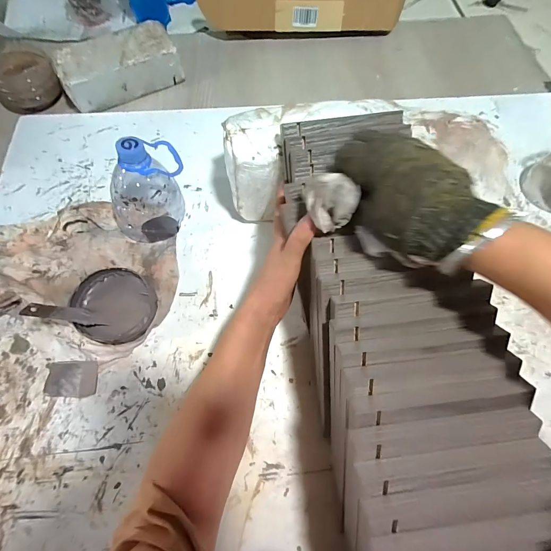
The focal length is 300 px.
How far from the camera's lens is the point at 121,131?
0.53 m

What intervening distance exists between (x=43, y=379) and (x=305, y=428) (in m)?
0.33

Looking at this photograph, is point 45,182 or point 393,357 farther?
point 45,182

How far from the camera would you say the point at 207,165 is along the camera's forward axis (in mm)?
504

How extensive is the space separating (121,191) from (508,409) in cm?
46.0

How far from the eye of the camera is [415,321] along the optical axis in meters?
0.26

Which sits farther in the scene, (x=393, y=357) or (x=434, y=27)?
(x=434, y=27)

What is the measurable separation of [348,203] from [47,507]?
0.44 m

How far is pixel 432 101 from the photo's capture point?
593mm

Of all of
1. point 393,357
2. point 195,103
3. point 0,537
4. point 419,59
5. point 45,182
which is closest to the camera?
point 393,357

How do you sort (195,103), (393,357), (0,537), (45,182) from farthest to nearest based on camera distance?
(195,103)
(45,182)
(0,537)
(393,357)

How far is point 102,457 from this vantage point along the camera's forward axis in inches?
13.26

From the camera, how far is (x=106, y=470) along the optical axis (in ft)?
1.09

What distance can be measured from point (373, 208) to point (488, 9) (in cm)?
91.2

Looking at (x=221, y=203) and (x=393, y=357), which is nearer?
(x=393, y=357)

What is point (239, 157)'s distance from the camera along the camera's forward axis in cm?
36.2

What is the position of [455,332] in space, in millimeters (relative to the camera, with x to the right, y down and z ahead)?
(154, 48, 255)

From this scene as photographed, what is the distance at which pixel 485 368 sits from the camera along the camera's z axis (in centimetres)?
24.4

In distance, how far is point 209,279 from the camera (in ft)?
1.40

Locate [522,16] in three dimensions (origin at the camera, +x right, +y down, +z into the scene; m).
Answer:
(0.622, -0.651, 0.750)

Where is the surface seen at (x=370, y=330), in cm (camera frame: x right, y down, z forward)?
(8.1, 4.7, 25.6)

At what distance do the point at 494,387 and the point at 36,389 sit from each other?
0.48 metres

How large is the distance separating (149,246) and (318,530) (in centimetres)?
40.4
